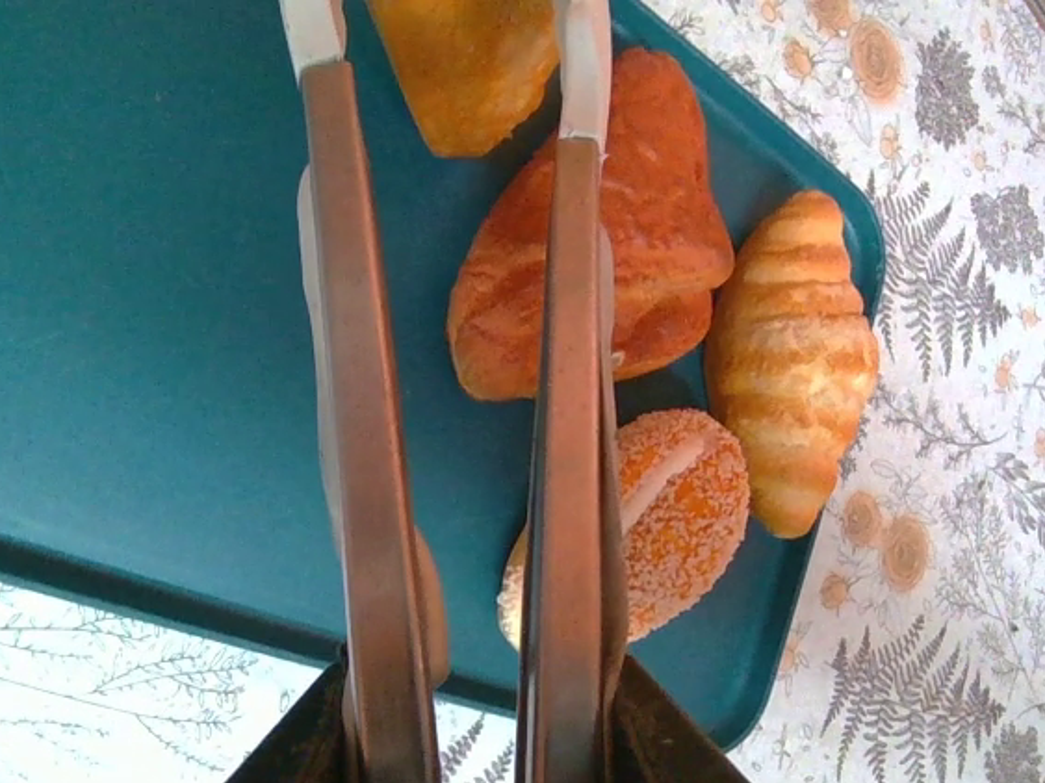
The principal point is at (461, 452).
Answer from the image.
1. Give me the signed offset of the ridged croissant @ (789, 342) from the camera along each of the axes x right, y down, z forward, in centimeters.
(12.5, -4.2, 27.3)
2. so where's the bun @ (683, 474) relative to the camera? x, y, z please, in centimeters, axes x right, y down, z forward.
(7.3, 0.7, 23.8)
